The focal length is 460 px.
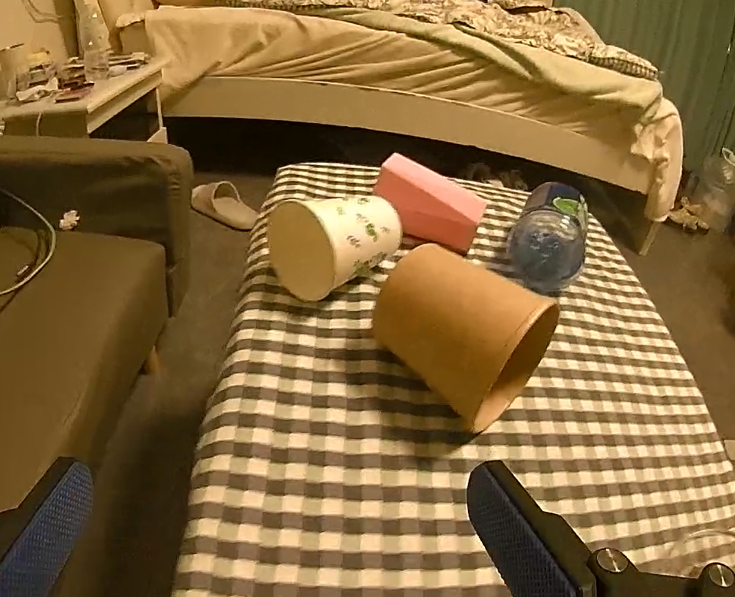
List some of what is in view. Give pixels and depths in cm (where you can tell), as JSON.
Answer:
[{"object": "bed", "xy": [407, 46], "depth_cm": 124.1}, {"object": "white printed paper cup", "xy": [333, 244], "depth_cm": 29.2}, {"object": "brown paper cup", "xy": [467, 330], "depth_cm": 23.6}, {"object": "grey sofa", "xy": [16, 369], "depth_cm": 46.4}, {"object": "pink block", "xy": [430, 203], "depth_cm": 38.7}, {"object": "blue water bottle", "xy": [549, 240]}]

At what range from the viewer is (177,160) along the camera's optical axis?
0.68 meters

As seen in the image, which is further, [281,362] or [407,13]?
[407,13]

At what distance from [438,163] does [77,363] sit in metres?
1.49

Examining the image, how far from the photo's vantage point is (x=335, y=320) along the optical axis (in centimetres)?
32.3

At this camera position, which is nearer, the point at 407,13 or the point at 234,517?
the point at 234,517

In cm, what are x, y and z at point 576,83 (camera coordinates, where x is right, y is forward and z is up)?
(69.3, 124.4, 67.8)

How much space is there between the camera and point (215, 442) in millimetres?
235

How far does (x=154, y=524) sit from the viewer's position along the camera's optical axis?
62.4 cm

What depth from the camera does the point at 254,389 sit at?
0.27m

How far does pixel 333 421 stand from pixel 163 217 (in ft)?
1.94

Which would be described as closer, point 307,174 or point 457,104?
point 307,174

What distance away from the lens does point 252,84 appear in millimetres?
1289

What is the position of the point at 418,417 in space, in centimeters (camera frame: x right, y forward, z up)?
(3.3, 27.2, -7.1)

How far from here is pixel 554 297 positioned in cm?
39.5

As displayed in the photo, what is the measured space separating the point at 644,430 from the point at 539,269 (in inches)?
6.45

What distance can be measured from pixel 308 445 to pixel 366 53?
51.31 inches

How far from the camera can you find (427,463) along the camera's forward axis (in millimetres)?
250
